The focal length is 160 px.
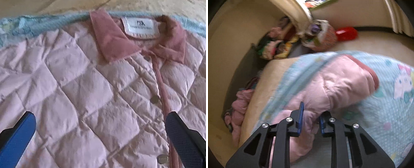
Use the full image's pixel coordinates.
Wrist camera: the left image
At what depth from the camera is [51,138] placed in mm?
205

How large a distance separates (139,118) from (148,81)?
7.5 centimetres

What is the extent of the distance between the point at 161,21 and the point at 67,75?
0.27 meters

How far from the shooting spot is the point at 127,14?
39.9 centimetres

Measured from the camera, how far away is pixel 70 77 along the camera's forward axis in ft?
0.89

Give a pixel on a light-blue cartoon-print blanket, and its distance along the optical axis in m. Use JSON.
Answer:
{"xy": [2, 30], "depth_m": 0.411}

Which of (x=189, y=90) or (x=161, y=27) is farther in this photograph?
(x=161, y=27)

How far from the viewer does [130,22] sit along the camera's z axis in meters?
0.35

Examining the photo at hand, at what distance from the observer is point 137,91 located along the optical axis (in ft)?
0.85

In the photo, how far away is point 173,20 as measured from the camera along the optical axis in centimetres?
34.9

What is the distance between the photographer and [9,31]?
0.41 metres

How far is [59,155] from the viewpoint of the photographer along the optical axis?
0.19m

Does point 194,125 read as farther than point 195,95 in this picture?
No

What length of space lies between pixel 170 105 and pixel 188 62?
4.58 inches

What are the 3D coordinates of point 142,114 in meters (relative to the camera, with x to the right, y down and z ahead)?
(0.059, 0.048, 0.233)

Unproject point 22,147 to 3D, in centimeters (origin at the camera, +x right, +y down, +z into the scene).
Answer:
(-5.0, 4.1, 8.4)

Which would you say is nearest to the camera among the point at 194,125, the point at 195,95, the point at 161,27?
the point at 194,125

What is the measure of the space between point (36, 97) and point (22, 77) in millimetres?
53
